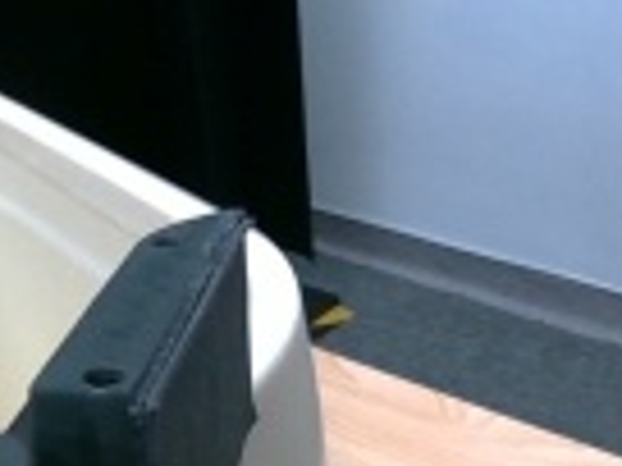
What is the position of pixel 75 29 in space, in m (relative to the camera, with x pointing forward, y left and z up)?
(1.694, 0.385, 0.340)

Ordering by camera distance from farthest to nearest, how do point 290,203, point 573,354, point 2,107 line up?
point 290,203, point 573,354, point 2,107

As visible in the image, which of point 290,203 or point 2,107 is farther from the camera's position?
point 290,203

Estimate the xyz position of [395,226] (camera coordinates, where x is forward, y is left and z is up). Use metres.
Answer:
(2.009, -0.178, 0.015)

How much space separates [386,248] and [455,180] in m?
0.25

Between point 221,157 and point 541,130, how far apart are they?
56.8 cm

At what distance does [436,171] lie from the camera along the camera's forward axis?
1.88m

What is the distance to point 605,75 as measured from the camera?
155.0 centimetres

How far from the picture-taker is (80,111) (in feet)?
5.76

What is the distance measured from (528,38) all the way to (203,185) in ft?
2.07

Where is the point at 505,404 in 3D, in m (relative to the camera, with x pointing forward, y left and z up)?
(1.578, -0.316, -0.275)

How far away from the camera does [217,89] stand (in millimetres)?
1741

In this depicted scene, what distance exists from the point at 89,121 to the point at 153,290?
5.683 ft

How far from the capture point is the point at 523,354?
1.70 m

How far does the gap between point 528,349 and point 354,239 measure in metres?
0.50

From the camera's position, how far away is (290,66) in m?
1.68

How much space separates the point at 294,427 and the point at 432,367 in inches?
63.94

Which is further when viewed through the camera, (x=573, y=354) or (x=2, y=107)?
(x=573, y=354)

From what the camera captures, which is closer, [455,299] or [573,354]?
[573,354]

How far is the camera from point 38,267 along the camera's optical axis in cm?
23.3

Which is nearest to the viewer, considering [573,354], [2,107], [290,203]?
[2,107]

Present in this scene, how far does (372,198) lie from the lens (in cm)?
202.2

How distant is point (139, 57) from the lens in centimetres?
179.7
